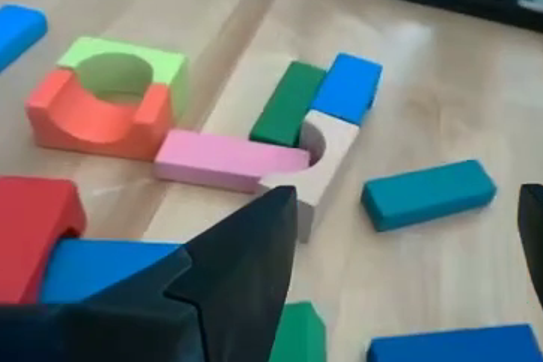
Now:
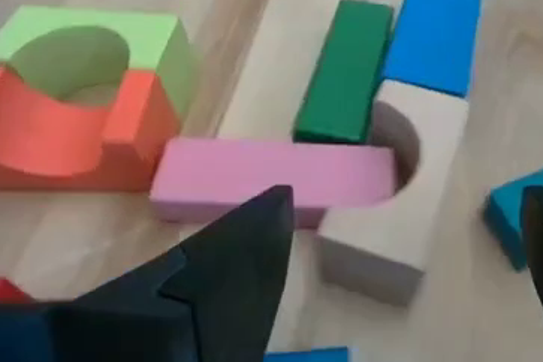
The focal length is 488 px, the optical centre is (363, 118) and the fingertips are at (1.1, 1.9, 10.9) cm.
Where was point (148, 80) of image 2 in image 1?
[164, 90]
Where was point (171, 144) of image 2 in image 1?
[171, 132]
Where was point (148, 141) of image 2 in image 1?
[159, 127]
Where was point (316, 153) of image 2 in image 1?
[262, 147]
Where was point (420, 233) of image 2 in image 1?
[315, 189]
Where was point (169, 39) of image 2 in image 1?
[178, 69]
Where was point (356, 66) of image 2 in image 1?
[295, 102]
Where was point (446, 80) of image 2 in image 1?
[348, 114]
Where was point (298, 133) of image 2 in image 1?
[252, 136]
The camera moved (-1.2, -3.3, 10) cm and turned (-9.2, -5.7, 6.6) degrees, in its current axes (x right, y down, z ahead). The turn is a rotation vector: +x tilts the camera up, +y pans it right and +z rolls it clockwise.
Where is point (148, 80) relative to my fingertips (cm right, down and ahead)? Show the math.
Same point in image 1: (164, 90)
Lens distortion: small
Corrected for the turn = (164, 90) rotated by (9.2, 5.7, -6.6) degrees = (209, 33)
Parallax in x = 209 - 148 = 61 px
Pixels from centre = 209 - 363 = -154 px
Depth = (focal length · move right - pixels from centre · move ahead) / parallax = (488 · (-1.2) - (-154) · 10) / 61 = (-585.6 - (-1540)) / 61 = 954.4 / 61 = 15.6 cm
Right of the camera = (x - centre x) · depth / focal length = (148 - 363) · 15.6 / 488 = -6.9 cm
Down from the camera = (y - centre y) · depth / focal length = (80 - 118) · 15.6 / 488 = -1.2 cm
Offset = (right, down, depth) - fingertips = (-6.9, -1.2, 15.6) - (1.1, 1.9, 10.9) = (-8.0, -3.1, 4.7) cm
Between the fingers? no
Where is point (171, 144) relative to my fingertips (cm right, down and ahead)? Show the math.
Same point in image 1: (171, 132)
Lens distortion: small
Corrected for the turn = (171, 132) rotated by (9.2, 5.7, -6.6) degrees = (223, 73)
Parallax in y = 73 - 144 = -71 px
Pixels from centre = 73 - 118 = -45 px
Depth = (focal length · move down - pixels from centre · move ahead) / parallax = (488 · (-3.3) - (-45) · 10) / (-71) = (-1610.4 - (-450)) / (-71) = -1160.4 / (-71) = 16.3 cm
Right of the camera = (x - centre x) · depth / focal length = (171 - 363) · 16.3 / 488 = -6.4 cm
Down from the camera = (y - centre y) · depth / focal length = (144 - 118) · 16.3 / 488 = 0.9 cm
Offset = (right, down, depth) - fingertips = (-6.4, 0.9, 16.3) - (1.1, 1.9, 10.9) = (-7.5, -1.0, 5.4) cm
Between the fingers? no
